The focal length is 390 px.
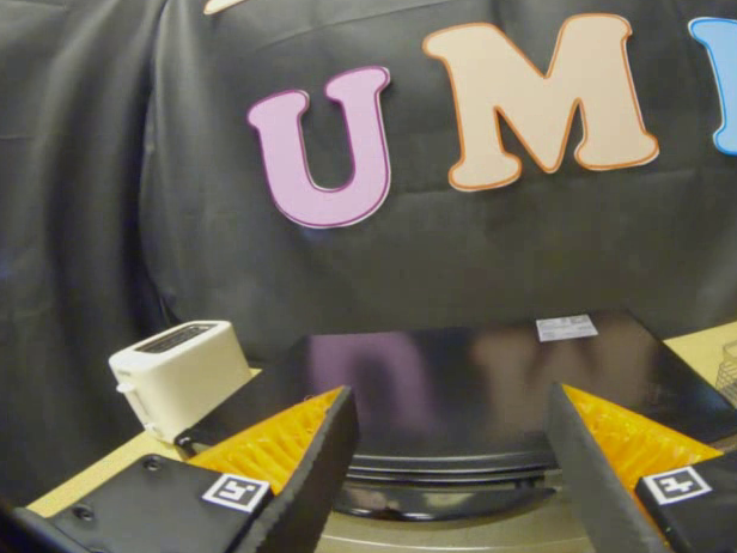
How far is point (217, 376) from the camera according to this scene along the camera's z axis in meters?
0.564

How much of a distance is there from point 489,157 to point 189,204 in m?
0.645

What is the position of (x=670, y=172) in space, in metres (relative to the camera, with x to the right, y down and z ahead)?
(0.474, -0.183, 0.466)

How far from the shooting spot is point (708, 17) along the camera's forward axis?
33.0cm

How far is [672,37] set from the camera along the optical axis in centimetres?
38.1

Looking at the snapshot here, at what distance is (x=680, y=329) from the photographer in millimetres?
531

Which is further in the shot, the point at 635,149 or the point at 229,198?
the point at 229,198

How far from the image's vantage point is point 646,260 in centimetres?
52.3

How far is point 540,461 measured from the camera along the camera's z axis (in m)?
0.154

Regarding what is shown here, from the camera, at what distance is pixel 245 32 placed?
0.670m

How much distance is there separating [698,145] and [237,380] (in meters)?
0.881

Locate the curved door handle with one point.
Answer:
(448, 503)

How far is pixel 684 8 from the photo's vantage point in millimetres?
346

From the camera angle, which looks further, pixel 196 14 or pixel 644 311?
pixel 196 14

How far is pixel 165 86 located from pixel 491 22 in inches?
29.57

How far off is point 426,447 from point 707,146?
0.662m

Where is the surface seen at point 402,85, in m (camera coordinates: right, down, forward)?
(0.043, -0.360, 0.578)

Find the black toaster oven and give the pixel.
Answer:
(460, 377)

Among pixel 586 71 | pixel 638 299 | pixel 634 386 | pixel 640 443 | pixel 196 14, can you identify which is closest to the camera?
pixel 640 443

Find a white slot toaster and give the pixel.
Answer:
(178, 375)
